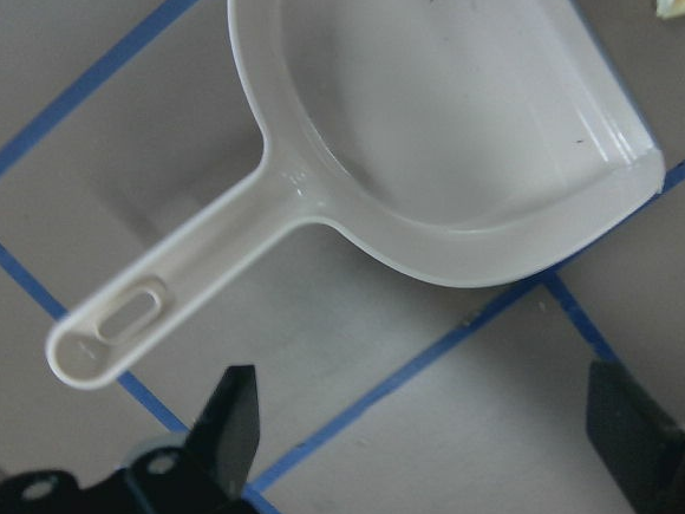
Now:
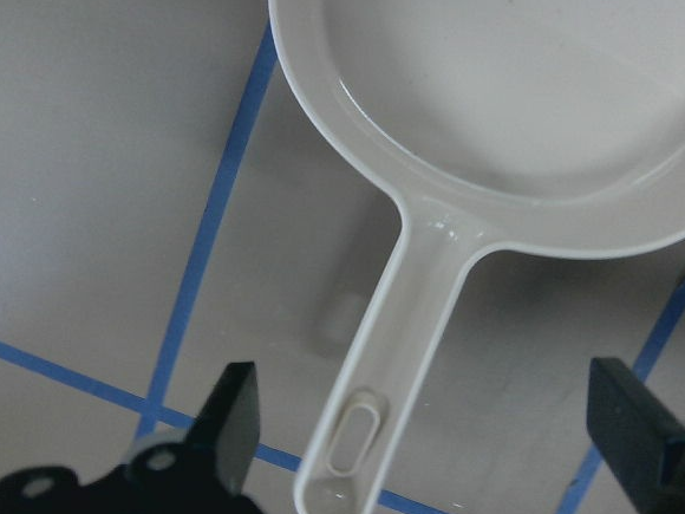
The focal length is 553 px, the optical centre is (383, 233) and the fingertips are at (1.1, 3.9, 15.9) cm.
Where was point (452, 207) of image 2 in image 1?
[311, 171]
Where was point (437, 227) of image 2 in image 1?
[290, 180]
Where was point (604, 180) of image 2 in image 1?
[441, 219]
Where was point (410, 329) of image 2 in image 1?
[227, 253]
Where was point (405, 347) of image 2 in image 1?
[215, 266]
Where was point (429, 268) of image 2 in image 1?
[265, 209]
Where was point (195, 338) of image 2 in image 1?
[31, 167]
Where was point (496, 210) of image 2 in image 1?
[348, 197]
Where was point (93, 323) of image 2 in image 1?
out of view
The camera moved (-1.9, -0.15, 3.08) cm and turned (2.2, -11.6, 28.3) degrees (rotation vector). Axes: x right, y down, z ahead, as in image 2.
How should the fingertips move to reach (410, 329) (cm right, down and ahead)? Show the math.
Same point in image 1: (227, 253)
Lens distortion: small
Without the rotation = (227, 253) rotated by (-2.2, 11.6, -28.3) degrees = (370, 316)
Parallax in x = 370 - 410 = -40 px
Pixels from centre = 370 - 383 = -13 px
Depth = (focal length * move right - pixels from centre * move ahead) / parallax = (553 * (-1.9) - (-13) * 3.08) / (-40) = (-1050.7 - (-40.04)) / (-40) = -1010.66 / (-40) = 25.3 cm
Right of the camera = (x - centre x) * depth / focal length = (410 - 383) * 25.3 / 553 = 1.2 cm
Down from the camera = (y - centre y) * depth / focal length = (329 - 233) * 25.3 / 553 = 4.4 cm
Offset = (right, down, depth) - fingertips = (1.2, 4.4, 25.3) - (1.1, 3.9, 15.9) = (0.1, 0.5, 9.4) cm
Would closing now pinch that exact spot? no
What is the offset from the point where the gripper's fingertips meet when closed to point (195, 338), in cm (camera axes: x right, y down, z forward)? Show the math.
Same point in image 1: (31, 167)
Lens distortion: small, but the parallax is too slight for a reliable depth
Depth ≈ 29.9 cm
Right of the camera = (x - centre x) * depth / focal length = (195 - 383) * 29.9 / 553 = -10.2 cm
Down from the camera = (y - centre y) * depth / focal length = (338 - 233) * 29.9 / 553 = 5.7 cm
Offset = (right, down, depth) - fingertips = (-10.2, 5.7, 29.9) - (1.1, 3.9, 15.9) = (-11.3, 1.8, 14.0) cm
Would closing now pinch that exact spot? no
